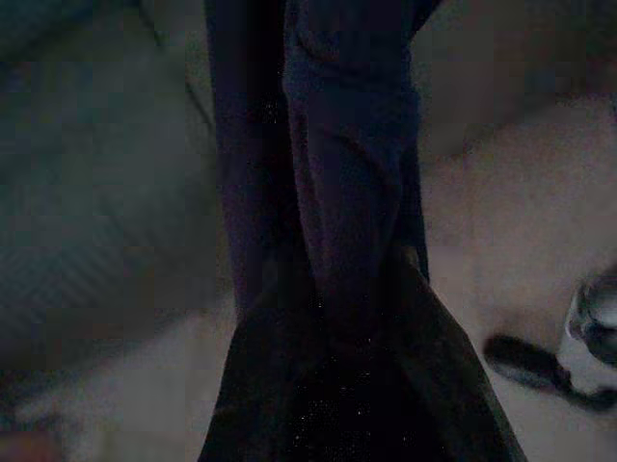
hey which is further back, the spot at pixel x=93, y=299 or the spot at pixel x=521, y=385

The spot at pixel x=521, y=385

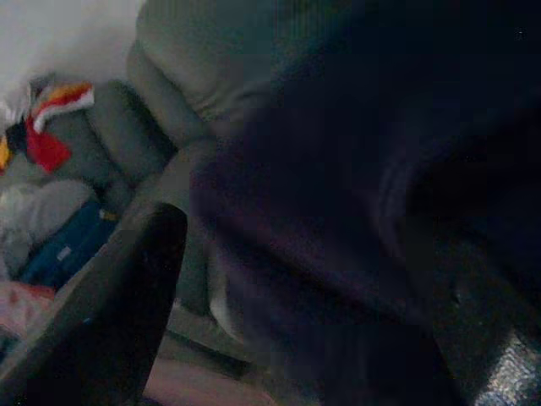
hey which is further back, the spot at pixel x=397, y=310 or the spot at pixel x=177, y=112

The spot at pixel x=177, y=112

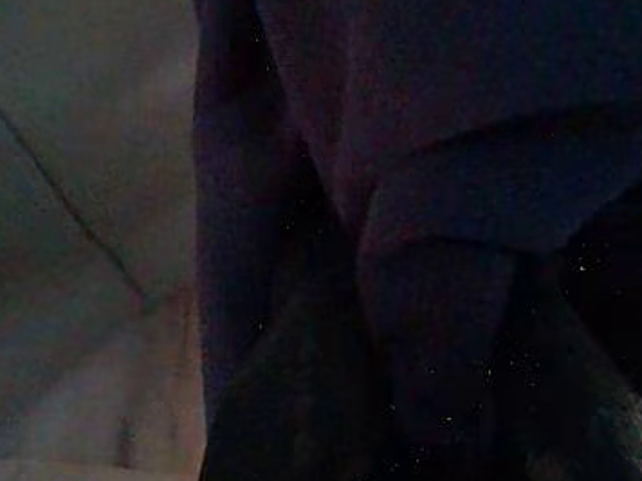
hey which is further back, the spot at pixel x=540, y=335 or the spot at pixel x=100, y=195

The spot at pixel x=100, y=195

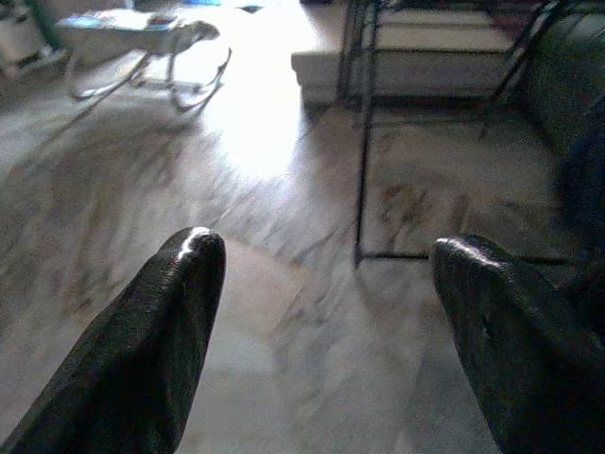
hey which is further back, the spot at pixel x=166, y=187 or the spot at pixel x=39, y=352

The spot at pixel x=166, y=187

